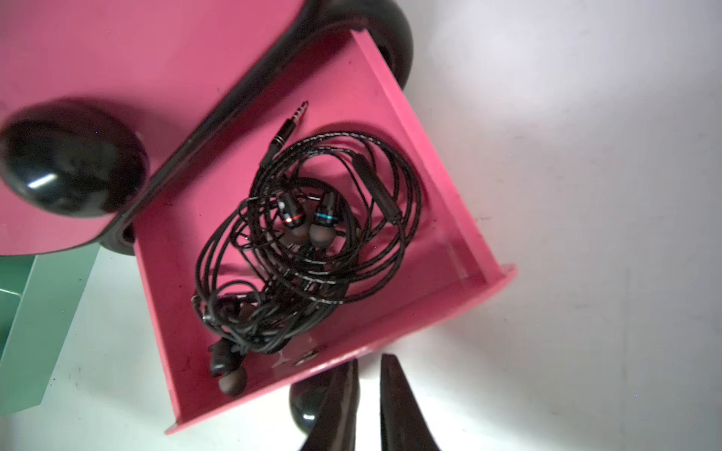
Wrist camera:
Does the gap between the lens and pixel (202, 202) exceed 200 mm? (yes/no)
No.
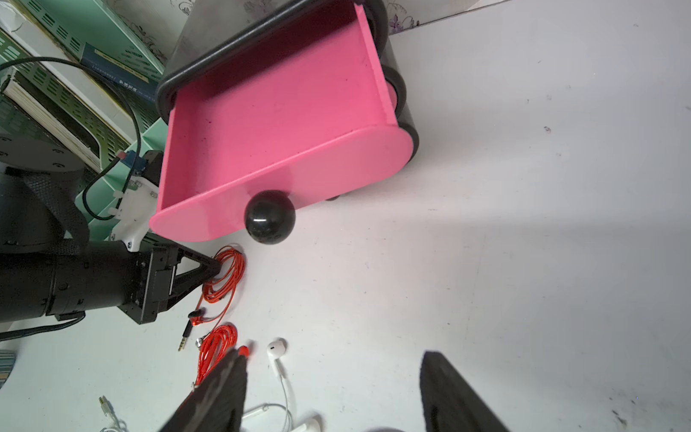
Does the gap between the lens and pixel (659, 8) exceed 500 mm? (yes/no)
No.
